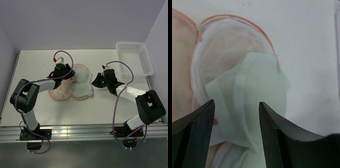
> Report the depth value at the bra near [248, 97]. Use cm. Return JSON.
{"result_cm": 20.6}
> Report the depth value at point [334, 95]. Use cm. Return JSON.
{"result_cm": 43.9}
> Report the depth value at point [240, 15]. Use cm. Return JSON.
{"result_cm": 25.8}
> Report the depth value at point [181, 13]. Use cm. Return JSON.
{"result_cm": 18.0}
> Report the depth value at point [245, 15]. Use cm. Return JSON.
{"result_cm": 26.5}
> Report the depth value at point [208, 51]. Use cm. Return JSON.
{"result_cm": 18.9}
